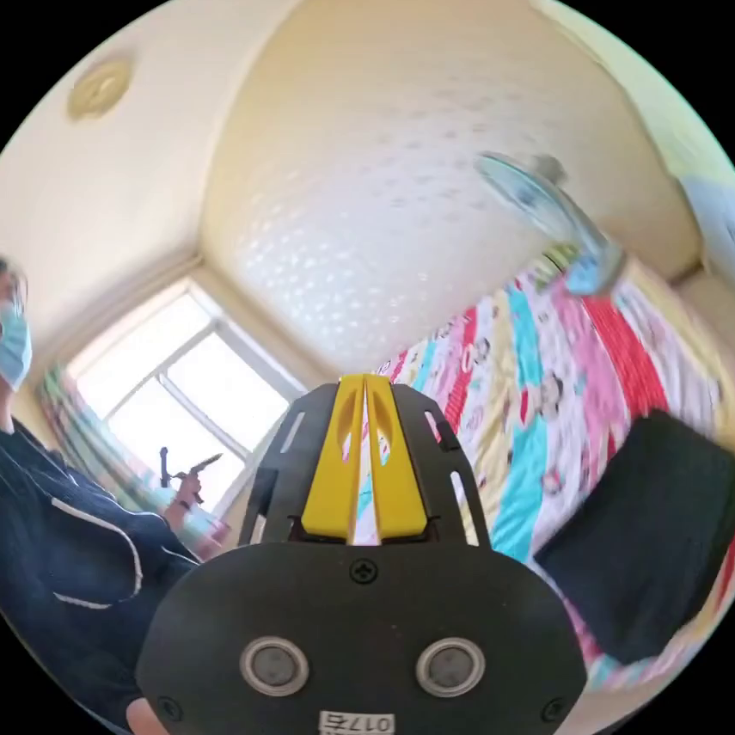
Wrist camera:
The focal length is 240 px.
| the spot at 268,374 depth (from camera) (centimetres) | 236 |
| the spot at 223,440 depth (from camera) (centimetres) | 200 |
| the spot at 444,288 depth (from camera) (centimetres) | 121 |
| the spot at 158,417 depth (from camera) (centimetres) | 169 |
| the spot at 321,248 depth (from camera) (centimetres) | 138 |
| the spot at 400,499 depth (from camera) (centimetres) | 6 |
